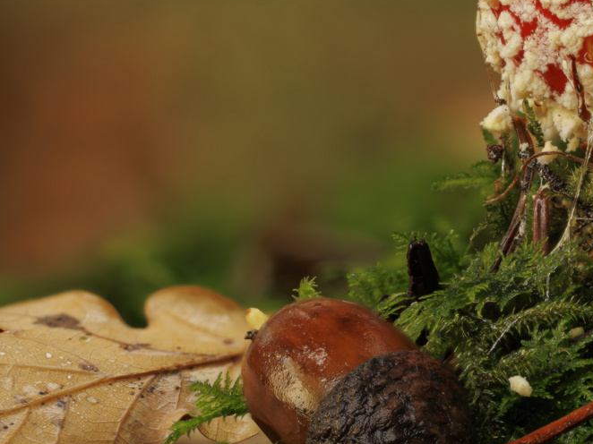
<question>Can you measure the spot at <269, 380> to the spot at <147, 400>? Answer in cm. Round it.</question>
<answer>2 centimetres</answer>
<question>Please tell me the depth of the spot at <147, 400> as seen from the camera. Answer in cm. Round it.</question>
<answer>12 centimetres</answer>
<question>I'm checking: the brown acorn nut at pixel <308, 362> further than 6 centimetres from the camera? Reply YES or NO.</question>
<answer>YES</answer>
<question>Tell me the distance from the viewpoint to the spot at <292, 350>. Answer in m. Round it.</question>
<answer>0.10 metres</answer>
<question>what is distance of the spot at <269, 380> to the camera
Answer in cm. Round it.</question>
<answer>10 centimetres</answer>
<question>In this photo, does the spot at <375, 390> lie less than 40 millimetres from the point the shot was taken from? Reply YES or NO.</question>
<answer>NO</answer>
